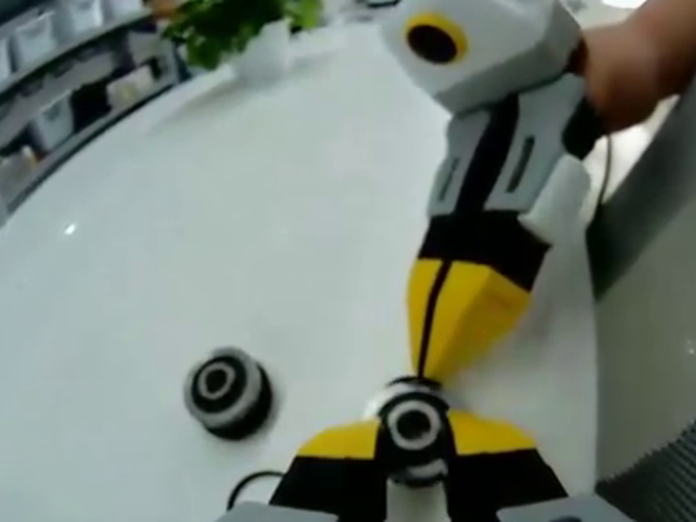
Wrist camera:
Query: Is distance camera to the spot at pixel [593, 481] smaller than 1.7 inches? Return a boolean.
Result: False
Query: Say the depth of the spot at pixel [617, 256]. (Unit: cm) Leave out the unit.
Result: 18
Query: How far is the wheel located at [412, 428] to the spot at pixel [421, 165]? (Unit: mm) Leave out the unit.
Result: 225
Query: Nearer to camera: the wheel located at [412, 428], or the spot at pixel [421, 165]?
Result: wheel located at [412, 428]
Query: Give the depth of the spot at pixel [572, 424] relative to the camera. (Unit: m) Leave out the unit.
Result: 0.12
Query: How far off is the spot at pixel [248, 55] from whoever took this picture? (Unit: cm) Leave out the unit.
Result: 65
